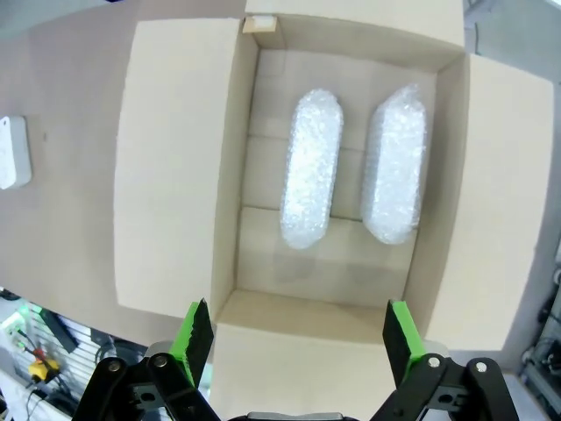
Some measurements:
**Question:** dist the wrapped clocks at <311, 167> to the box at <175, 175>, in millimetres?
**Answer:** 144 millimetres.

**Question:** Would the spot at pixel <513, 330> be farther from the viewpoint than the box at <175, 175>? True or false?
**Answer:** True.

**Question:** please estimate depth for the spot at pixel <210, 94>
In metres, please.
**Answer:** 0.304 metres.

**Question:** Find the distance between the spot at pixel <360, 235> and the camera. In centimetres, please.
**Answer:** 42.1 centimetres.

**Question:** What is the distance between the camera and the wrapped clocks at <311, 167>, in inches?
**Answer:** 13.2 inches.

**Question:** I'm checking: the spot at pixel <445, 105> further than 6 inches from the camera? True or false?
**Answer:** True.

